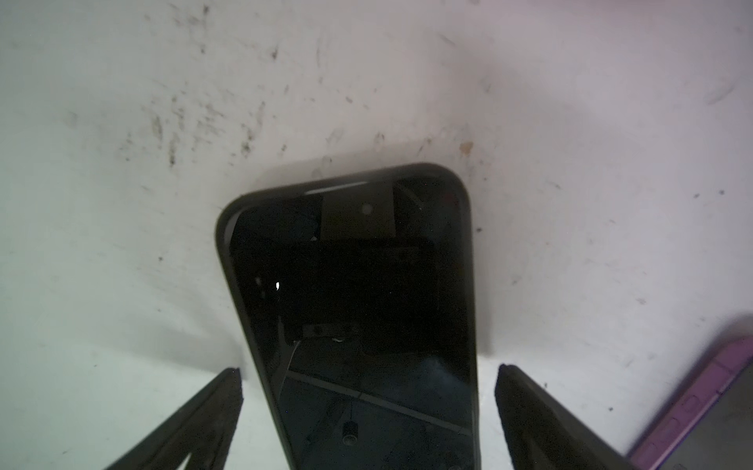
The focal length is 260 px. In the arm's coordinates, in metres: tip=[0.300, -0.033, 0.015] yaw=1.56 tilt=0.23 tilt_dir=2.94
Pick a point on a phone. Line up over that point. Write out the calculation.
Phone: pixel (346, 257)
Going straight down, the gripper lands at: (371, 374)
Offset right in the image ≈ -0.008 m
Offset up in the image ≈ 0.043 m
Image right, in the arm's axes = (cos(yaw), sin(yaw)) = (cos(1.56), sin(1.56)) = (0.011, 1.000)
Image up, in the arm's axes = (-sin(yaw), cos(yaw)) = (-1.000, 0.011)
Move = offset right * image right + offset up * image up = -0.008 * (0.011, 1.000) + 0.043 * (-1.000, 0.011) = (-0.043, -0.008) m
New position = tip + move = (0.300, -0.033) + (-0.043, -0.008) = (0.257, -0.041) m
Length of the move = sqrt((-0.043)^2 + (-0.008)^2) = 0.044 m
Already lined up (within 0.02 m)? 0.044 >= 0.02, so no
